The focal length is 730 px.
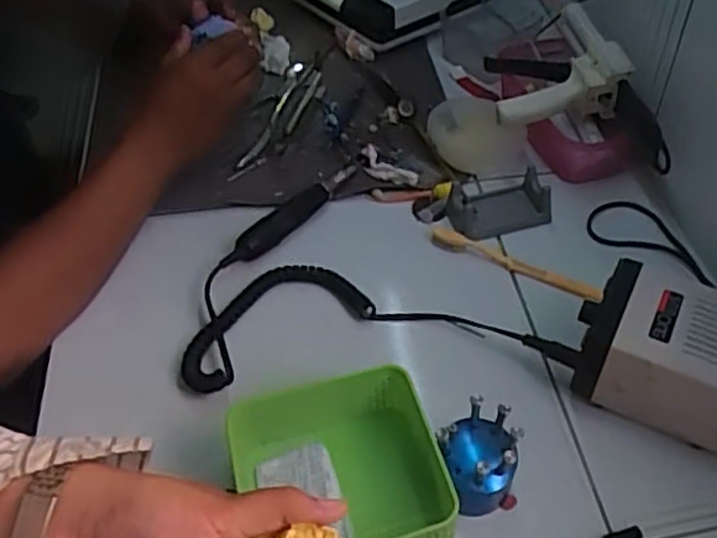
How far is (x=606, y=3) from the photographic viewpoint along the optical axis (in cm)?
77.8

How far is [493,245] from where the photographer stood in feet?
2.272

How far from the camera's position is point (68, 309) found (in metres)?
0.636

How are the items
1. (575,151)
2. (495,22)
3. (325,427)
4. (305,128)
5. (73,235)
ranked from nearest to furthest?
(325,427)
(73,235)
(575,151)
(305,128)
(495,22)

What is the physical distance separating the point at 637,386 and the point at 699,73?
349 mm

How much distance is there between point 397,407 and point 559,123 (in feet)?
1.202

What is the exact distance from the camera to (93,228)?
0.657 meters

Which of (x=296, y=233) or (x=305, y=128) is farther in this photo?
(x=305, y=128)

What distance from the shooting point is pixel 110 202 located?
668 mm

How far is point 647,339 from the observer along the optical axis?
1.672ft

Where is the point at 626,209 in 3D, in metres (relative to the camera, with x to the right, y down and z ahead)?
(0.269, -0.060, 0.707)

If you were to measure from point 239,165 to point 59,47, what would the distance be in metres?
0.291

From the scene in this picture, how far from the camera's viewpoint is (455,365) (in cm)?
61.4

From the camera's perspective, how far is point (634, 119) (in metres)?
0.718

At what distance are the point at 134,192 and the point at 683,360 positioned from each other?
0.486 metres

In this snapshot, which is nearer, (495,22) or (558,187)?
(558,187)

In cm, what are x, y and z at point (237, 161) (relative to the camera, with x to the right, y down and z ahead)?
(-12.4, -11.3, 78.6)

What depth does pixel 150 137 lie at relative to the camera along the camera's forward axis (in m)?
0.699

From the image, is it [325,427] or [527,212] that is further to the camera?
[527,212]

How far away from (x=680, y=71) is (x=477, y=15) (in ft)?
1.038

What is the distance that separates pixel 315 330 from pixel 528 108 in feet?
1.008

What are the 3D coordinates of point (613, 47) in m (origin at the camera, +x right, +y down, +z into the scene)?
(0.257, -0.224, 0.710)

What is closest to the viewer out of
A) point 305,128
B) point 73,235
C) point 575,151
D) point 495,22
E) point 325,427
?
point 325,427
